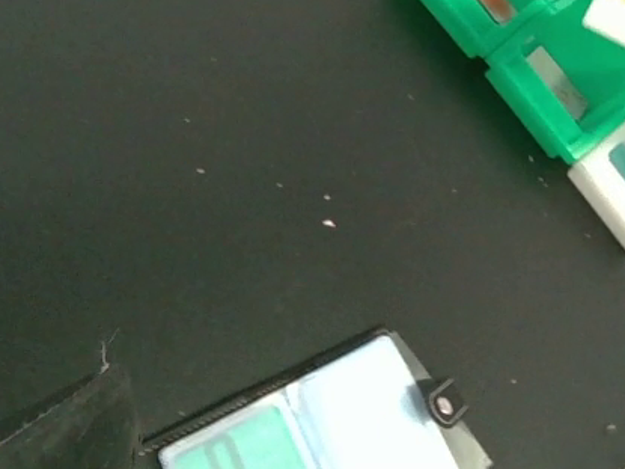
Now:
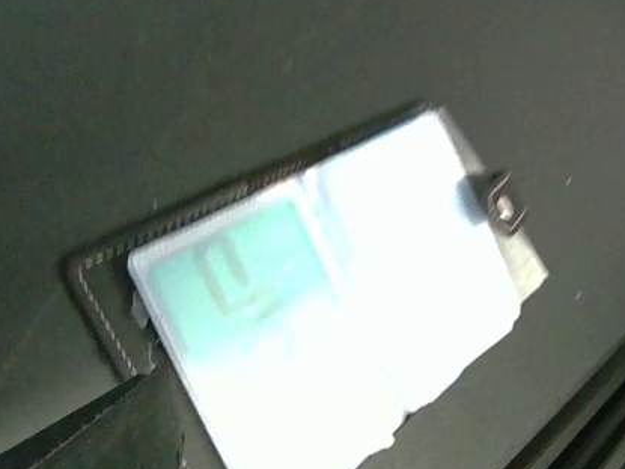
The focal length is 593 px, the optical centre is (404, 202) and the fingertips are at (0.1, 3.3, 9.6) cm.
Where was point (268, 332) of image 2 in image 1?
out of view
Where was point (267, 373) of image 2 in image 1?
out of view
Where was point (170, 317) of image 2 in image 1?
out of view
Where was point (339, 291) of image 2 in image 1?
out of view
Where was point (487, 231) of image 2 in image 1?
[433, 427]
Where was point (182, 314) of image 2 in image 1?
out of view
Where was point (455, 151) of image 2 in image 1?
[405, 364]
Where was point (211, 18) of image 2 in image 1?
[224, 282]
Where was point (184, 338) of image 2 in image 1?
out of view
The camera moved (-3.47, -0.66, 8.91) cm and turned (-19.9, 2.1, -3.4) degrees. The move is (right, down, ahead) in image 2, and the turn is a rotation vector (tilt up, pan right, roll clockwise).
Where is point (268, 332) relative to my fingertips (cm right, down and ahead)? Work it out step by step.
Same point in image 1: out of view, so can't triangulate
Depth ≈ 18.5 cm
Right of the camera = (x − centre x) × depth / focal length = (268 − 404) × 18.5 / 593 = -4.2 cm
Down from the camera = (y − centre y) × depth / focal length = (332 − 202) × 18.5 / 593 = 4.1 cm
Offset = (right, down, depth) − fingertips = (-4.2, 4.1, 18.5) − (0.1, 3.3, 9.6) = (-4.3, 0.8, 8.9) cm
Between the fingers? no
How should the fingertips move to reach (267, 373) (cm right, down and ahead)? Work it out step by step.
Same point in image 1: out of view, so can't triangulate
Depth ≈ 18.2 cm
Right of the camera = (x − centre x) × depth / focal length = (267 − 404) × 18.2 / 593 = -4.2 cm
Down from the camera = (y − centre y) × depth / focal length = (373 − 202) × 18.2 / 593 = 5.2 cm
Offset = (right, down, depth) − fingertips = (-4.2, 5.2, 18.2) − (0.1, 3.3, 9.6) = (-4.3, 1.9, 8.6) cm
Between the fingers? no
